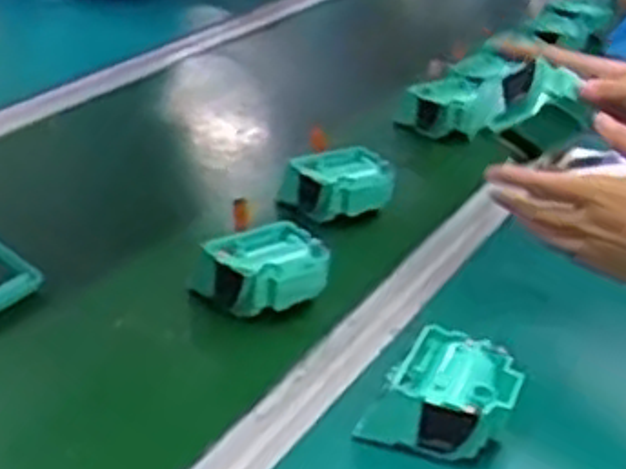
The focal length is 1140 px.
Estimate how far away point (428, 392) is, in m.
0.64
